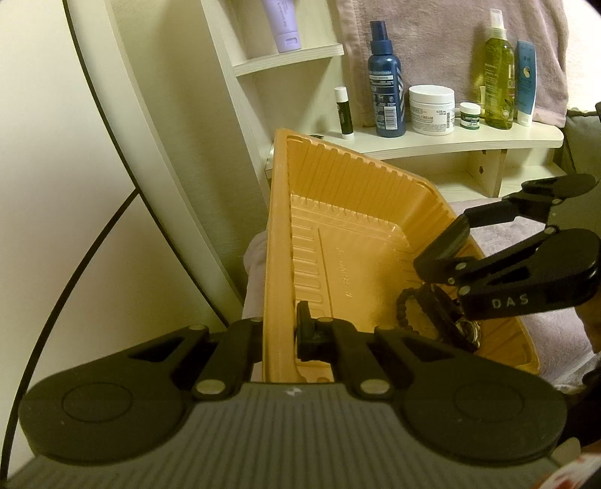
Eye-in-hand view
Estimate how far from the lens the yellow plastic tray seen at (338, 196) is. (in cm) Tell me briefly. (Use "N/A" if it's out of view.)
I'd say 30 centimetres.
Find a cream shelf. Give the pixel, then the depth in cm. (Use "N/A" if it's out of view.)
(451, 139), 29 centimetres
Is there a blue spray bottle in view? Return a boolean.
true
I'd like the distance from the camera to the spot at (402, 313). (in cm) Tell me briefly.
It's 21 centimetres away.
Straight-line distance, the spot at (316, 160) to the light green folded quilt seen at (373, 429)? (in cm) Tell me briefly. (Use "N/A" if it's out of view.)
N/A
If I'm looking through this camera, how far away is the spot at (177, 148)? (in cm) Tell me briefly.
40 centimetres, roughly.
